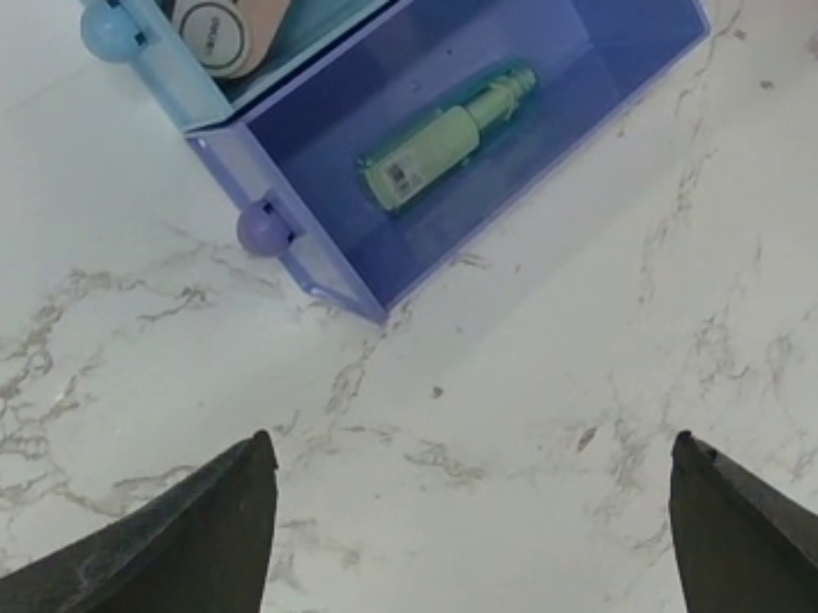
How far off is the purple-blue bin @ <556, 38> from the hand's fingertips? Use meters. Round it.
0.27
